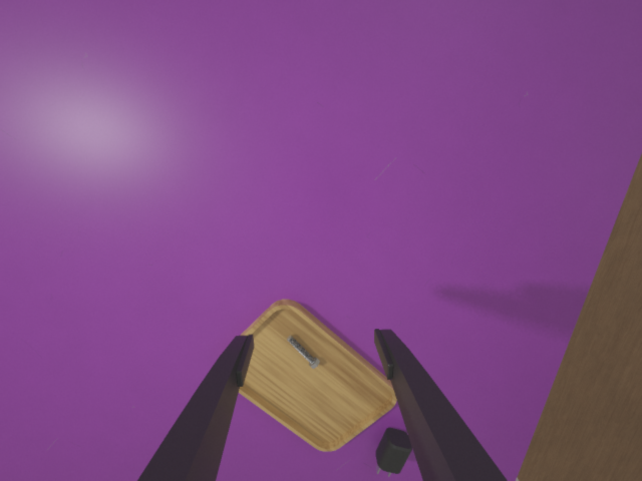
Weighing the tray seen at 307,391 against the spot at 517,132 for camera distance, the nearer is the spot at 517,132.
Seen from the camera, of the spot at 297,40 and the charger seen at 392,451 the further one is the charger seen at 392,451.
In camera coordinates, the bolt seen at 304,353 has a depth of twenty-seven centimetres.
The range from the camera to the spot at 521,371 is twenty-nine centimetres.
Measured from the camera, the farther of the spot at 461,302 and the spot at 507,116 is the spot at 461,302.
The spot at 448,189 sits twenty-four centimetres from the camera.
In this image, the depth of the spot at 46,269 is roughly twenty-six centimetres.
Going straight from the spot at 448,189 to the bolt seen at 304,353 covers nineteen centimetres.
